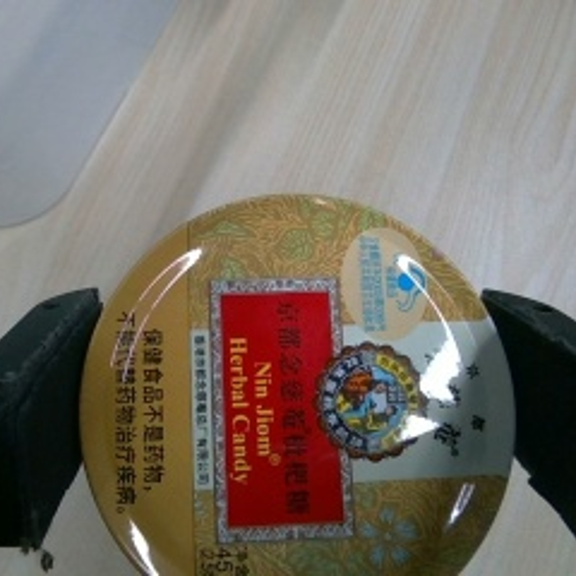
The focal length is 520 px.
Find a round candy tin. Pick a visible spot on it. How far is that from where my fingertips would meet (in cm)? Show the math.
Where the fingertips would meet: pixel (287, 322), depth ≈ 11.4 cm
Round candy tin: pixel (296, 402), depth ≈ 7.4 cm
Forward = object depth - fingertip depth = 7.4 - 11.4 = -4.0 cm
Right of the fingertips ≈ -0.2 cm
Down from the fingertips ≈ 0.9 cm
Straight-line distance = √(forward² + right² + down²) = √((-4.0)² + (-0.2)² + 0.9²) = 4.1 cm
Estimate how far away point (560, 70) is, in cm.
21.1
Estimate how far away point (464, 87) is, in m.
0.207
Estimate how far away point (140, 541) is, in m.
0.071
